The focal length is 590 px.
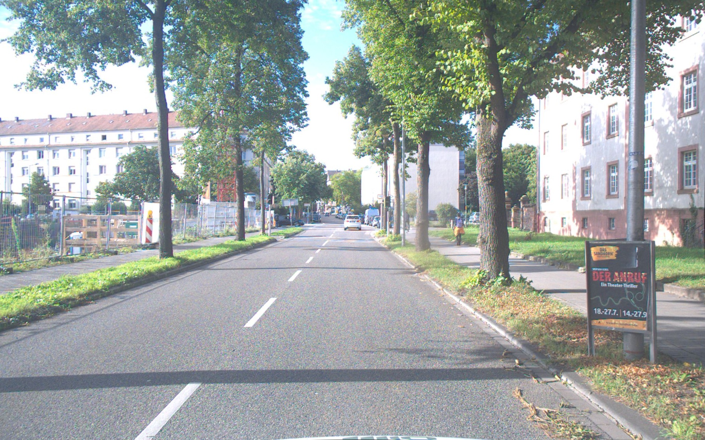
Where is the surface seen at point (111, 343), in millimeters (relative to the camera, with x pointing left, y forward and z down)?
(3018, 7256, 1482)

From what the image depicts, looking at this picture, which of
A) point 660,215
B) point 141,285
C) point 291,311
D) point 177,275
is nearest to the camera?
point 291,311

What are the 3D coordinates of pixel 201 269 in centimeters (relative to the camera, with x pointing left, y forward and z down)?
(469, 1777, 152)

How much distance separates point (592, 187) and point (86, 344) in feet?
114

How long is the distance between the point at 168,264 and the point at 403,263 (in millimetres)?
7948

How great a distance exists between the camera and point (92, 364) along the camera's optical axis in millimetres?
6330

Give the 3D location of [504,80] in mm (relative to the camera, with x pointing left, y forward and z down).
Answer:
(-2858, 11613, -2546)

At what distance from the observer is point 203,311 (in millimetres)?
9630

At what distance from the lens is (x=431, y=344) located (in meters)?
7.18

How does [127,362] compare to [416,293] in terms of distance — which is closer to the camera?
[127,362]

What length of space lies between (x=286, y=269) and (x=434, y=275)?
4.63 meters

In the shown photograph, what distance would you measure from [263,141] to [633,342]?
31766mm

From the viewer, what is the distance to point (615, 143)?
33.6m

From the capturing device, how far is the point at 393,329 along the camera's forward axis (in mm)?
8114

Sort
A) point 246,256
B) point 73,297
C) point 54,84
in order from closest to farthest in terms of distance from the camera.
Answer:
1. point 73,297
2. point 54,84
3. point 246,256

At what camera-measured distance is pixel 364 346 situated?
23.0 feet

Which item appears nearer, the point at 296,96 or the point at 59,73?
the point at 59,73

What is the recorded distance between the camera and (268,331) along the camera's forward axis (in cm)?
788

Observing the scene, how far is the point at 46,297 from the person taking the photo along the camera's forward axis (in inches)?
406

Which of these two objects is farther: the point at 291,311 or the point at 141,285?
the point at 141,285

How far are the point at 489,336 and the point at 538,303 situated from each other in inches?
83.2

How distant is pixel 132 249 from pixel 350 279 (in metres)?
12.7

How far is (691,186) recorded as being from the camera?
26.6 meters
